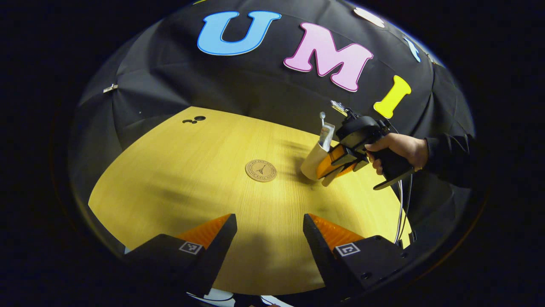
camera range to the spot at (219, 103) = 581 millimeters
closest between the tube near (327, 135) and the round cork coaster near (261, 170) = the tube
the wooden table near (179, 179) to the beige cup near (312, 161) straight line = 341 millimeters
